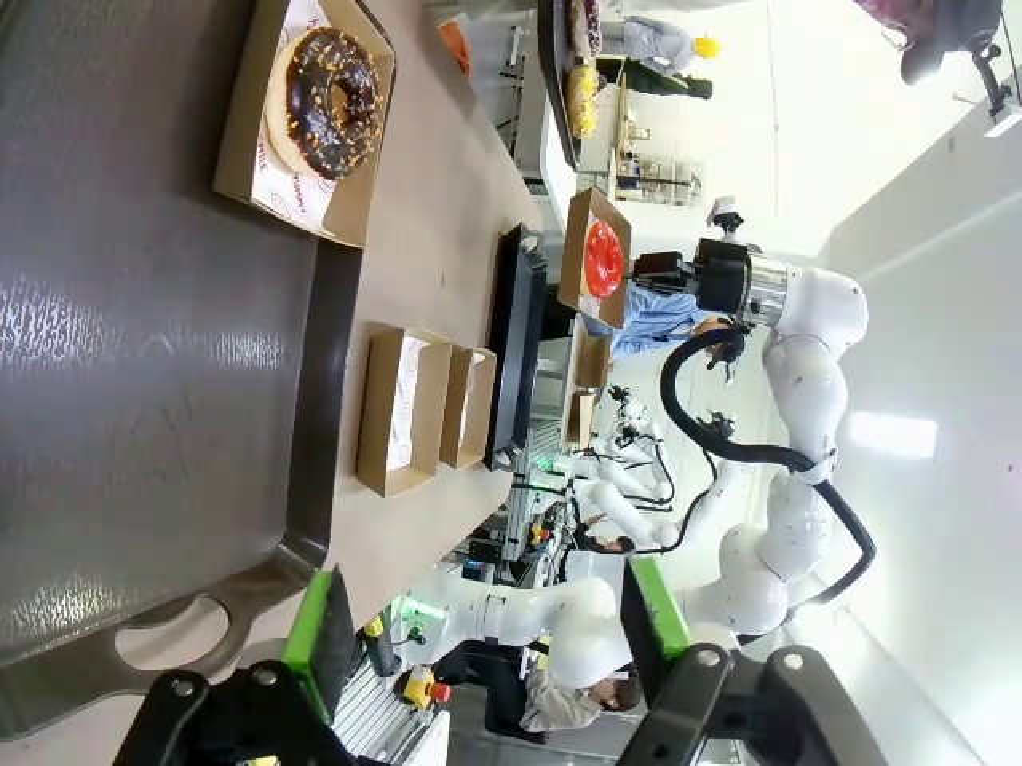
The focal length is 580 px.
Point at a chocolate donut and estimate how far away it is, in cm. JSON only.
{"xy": [324, 99], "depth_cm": 28.8}
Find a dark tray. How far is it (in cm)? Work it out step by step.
Pixel: (516, 319)
Endpoints: (500, 467), (526, 228)
Apparent span = sqrt((526 - 500)^2 + (467 - 228)^2) = 240 px
Physical span: about 40.6 cm
Depth = focal length * physical span / apparent span = 580 * 40.6 / 240 = 98.1 cm
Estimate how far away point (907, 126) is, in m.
3.585
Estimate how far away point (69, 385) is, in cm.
19.3
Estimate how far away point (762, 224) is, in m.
4.314
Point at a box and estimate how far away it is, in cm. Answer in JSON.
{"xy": [253, 176], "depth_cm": 23.9}
